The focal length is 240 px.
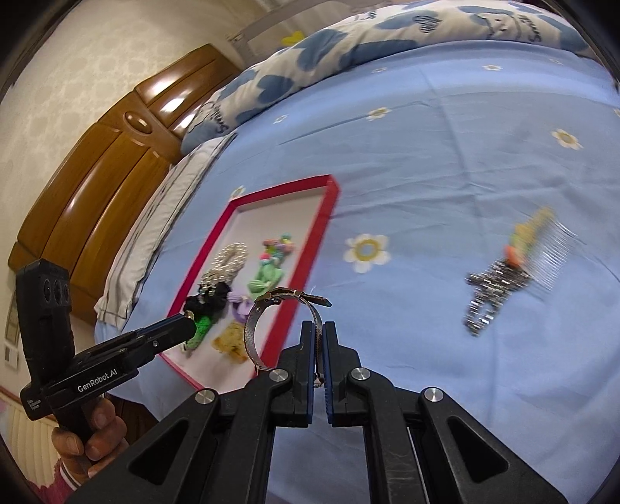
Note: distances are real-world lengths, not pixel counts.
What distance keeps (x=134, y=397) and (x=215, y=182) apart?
0.559 m

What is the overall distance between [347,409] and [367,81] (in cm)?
67.4

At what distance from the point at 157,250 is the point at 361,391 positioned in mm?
669

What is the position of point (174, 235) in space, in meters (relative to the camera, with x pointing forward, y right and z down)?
(0.552, -0.375, -0.081)

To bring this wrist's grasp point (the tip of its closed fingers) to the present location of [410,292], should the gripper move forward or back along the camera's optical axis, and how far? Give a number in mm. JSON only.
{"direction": "forward", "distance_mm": 56}

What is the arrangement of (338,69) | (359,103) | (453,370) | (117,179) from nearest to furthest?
(453,370) → (359,103) → (338,69) → (117,179)

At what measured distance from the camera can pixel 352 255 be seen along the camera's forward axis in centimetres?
23.6

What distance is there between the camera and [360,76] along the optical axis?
20.41 inches

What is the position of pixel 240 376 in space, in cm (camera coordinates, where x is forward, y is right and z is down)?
(22.0, -7.8, 11.4)

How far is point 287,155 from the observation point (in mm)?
436

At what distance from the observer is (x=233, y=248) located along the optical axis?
339 mm

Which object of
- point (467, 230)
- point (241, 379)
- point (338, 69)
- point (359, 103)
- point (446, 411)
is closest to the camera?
point (446, 411)

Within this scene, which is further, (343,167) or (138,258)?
(138,258)

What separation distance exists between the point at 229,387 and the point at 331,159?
1.135 feet

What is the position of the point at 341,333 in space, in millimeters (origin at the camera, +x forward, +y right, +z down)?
(197, 22, 57)

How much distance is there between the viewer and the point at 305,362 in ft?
0.291

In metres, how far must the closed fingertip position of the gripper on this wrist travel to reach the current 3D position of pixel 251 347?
0.047

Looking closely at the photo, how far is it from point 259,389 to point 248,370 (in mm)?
171

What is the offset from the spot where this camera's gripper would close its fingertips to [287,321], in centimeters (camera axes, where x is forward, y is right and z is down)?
(8.9, -2.7, 1.5)

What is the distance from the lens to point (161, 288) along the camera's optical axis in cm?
43.4

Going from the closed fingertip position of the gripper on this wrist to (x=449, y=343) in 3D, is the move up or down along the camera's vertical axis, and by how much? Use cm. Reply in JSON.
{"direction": "down", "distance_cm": 1.9}

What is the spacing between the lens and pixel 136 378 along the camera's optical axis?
323mm

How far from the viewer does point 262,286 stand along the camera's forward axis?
0.254 metres

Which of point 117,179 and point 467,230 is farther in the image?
point 117,179

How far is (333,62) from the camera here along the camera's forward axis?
58.2 centimetres

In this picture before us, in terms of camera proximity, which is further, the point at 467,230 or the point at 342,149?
the point at 342,149

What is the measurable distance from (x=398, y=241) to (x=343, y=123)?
12.34 inches
